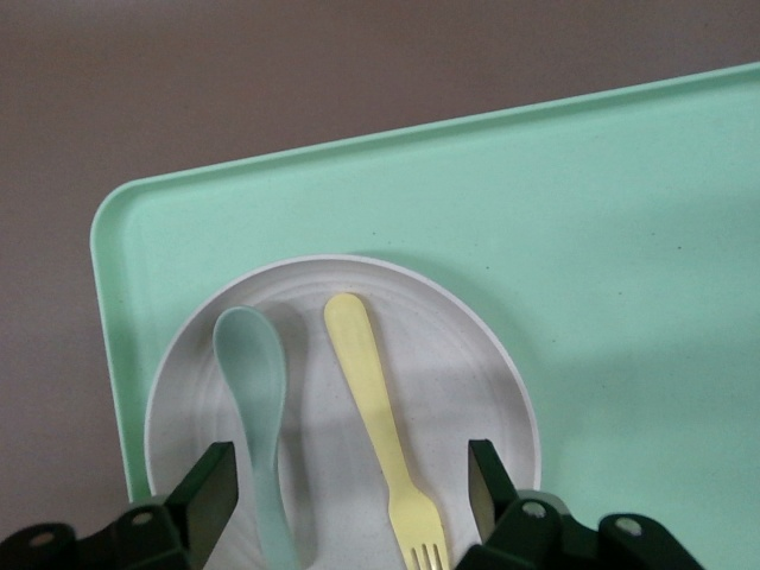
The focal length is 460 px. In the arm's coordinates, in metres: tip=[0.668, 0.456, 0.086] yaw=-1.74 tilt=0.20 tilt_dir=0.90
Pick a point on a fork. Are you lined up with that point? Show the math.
Fork: pixel (380, 420)
Where the gripper would land: (384, 401)
Offset right in the picture ≈ -0.002 m
Offset up in the picture ≈ -0.010 m
Picture right, in the arm's axes = (cos(yaw), sin(yaw)) = (cos(-1.74), sin(-1.74)) = (-0.168, -0.986)
Picture up, in the arm's axes = (-sin(yaw), cos(yaw)) = (0.986, -0.168)
Move = offset right × picture right + offset up × picture up = -0.002 × (-0.168, -0.986) + (-0.010) × (0.986, -0.168) = (-0.010, 0.004) m
Goal = tip + move = (0.668, 0.456) + (-0.010, 0.004) = (0.658, 0.460) m
Distance to move = √((-0.010)² + 0.004²) = 0.011 m
Lined up (within 0.02 m)? 0.011 < 0.02, so yes
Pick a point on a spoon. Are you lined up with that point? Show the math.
Spoon: pixel (255, 416)
Where the gripper would land: (384, 401)
Offset right in the picture ≈ -0.064 m
Offset up in the picture ≈ -0.006 m
Picture right, in the arm's axes = (cos(yaw), sin(yaw)) = (cos(-1.74), sin(-1.74)) = (-0.168, -0.986)
Picture up, in the arm's axes = (-sin(yaw), cos(yaw)) = (0.986, -0.168)
Move = offset right × picture right + offset up × picture up = -0.064 × (-0.168, -0.986) + (-0.006) × (0.986, -0.168) = (0.005, 0.064) m
Goal = tip + move = (0.668, 0.456) + (0.005, 0.064) = (0.673, 0.520) m
Distance to move = √(0.005² + 0.064²) = 0.064 m
Lined up (within 0.02 m)? 0.064 ≥ 0.02, so no
